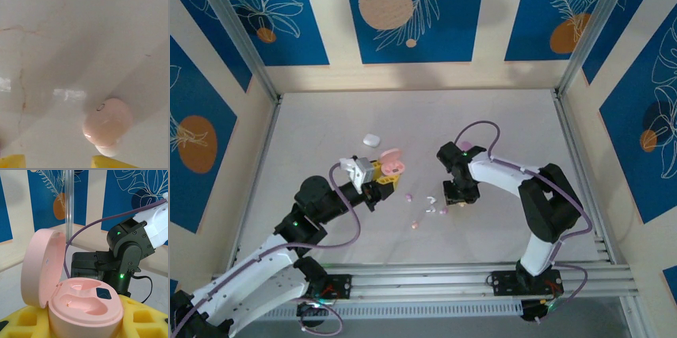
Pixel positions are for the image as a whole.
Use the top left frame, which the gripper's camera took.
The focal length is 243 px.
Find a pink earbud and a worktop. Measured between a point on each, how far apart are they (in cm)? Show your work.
Pink earbud: pixel (107, 124), depth ≈ 10.3 cm
Worktop: pixel (117, 6), depth ≈ 8.6 cm
Offset in the image plane ≈ 4.5 cm
Depth offset = 10.3 − 8.6 = 1.7 cm
Total distance = √(offset in the image plane² + depth offset²) = √(4.5² + 1.7²) = 4.8 cm
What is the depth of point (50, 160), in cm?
12.1
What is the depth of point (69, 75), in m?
0.099
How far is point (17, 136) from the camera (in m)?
0.115
